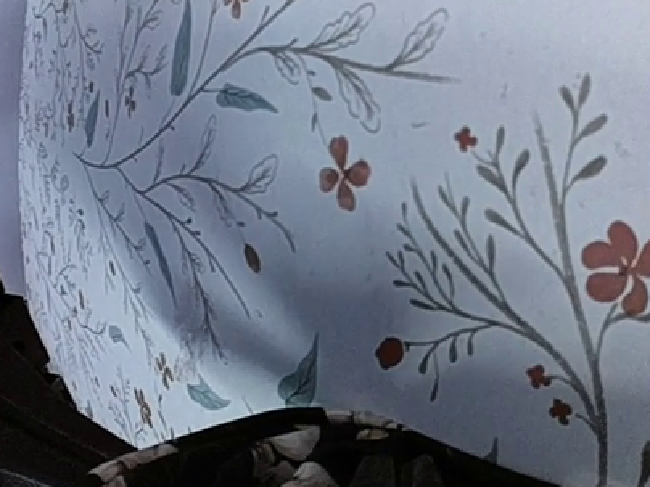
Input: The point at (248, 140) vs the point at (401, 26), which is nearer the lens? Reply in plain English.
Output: The point at (401, 26) is in front.
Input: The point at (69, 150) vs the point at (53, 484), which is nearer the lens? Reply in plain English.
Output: The point at (53, 484) is in front.
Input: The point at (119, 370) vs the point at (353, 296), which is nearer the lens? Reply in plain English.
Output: The point at (353, 296) is in front.
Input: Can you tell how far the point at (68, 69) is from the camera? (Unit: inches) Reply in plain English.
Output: Close to 11.3 inches.
